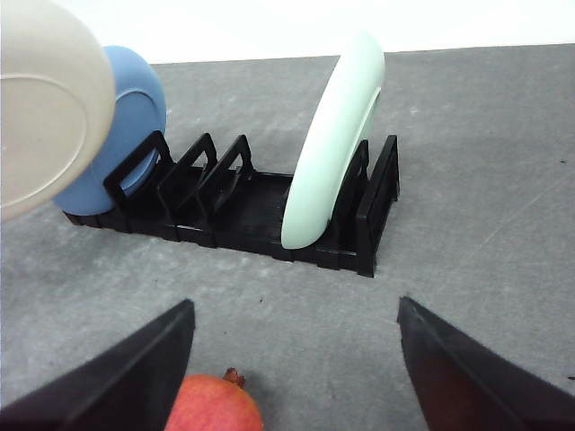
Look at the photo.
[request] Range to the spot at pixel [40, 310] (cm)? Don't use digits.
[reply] forty-three centimetres
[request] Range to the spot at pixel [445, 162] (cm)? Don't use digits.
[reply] forty-six centimetres
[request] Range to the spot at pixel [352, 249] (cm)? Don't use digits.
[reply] thirty-seven centimetres
